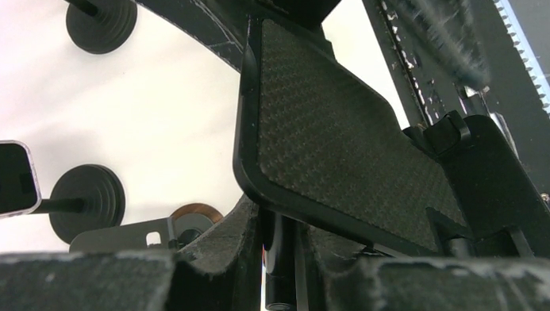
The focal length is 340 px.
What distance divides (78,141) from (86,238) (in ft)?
0.754

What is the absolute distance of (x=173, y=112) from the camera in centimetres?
46.5

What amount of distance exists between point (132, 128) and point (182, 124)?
7.6 centimetres

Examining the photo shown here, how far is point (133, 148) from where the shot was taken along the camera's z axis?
0.473m

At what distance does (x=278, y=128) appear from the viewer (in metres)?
0.078

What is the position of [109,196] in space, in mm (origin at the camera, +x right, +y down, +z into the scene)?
(-218, 54, 458)

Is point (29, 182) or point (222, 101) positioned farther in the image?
point (222, 101)

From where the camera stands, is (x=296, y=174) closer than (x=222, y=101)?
Yes

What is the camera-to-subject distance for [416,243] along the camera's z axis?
8.9 cm

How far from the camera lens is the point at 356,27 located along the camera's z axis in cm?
41.6

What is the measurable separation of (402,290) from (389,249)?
0.052 meters

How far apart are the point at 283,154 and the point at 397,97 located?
35.7 centimetres

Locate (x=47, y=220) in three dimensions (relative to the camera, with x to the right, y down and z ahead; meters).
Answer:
(-0.324, 0.092, 0.494)

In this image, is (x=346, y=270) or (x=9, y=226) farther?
(x=9, y=226)

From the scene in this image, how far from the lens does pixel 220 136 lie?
0.444 metres

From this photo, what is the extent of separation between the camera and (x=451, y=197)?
12.0 cm

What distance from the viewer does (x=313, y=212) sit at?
0.234ft

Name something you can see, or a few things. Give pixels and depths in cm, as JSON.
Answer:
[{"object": "empty stand", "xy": [339, 162], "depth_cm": 8.6}]
